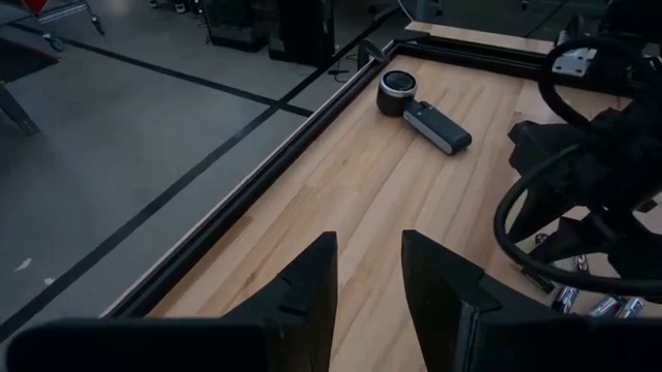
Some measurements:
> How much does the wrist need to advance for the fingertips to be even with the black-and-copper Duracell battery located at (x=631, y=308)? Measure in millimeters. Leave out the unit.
149
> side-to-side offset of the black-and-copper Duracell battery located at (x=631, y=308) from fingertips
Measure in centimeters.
25.8 to the right
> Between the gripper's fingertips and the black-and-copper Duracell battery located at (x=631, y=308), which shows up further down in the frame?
the black-and-copper Duracell battery located at (x=631, y=308)
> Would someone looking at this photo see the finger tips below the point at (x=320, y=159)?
yes
